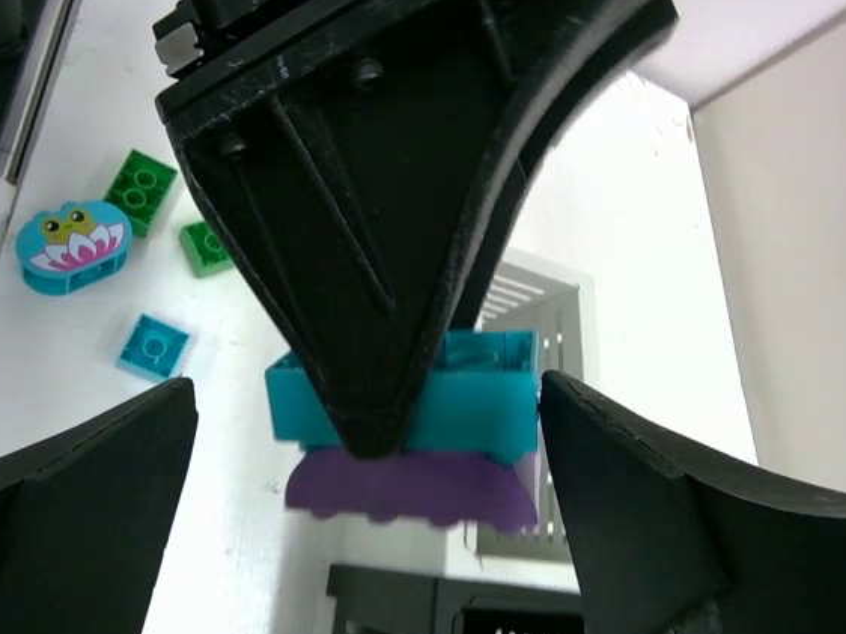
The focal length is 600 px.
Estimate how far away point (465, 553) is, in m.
0.28
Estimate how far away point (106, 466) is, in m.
0.10
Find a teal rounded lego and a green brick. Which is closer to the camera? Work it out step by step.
Teal rounded lego: pixel (76, 246), depth ~ 33.9 cm
Green brick: pixel (139, 190), depth ~ 37.7 cm
Compare the depths: 33.9 < 37.7
Closer: teal rounded lego
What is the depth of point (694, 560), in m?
0.07
